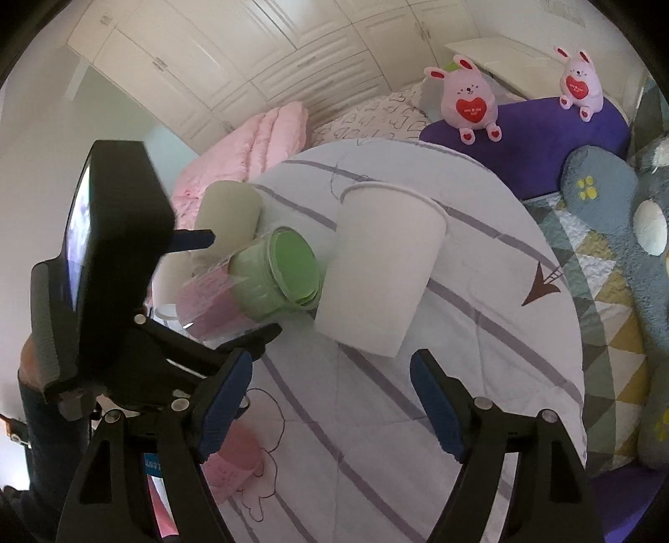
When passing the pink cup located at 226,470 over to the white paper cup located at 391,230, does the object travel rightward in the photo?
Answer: Yes.
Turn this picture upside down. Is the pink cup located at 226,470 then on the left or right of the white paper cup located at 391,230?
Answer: Right.
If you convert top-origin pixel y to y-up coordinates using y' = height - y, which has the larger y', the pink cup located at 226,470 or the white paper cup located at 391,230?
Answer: The white paper cup.
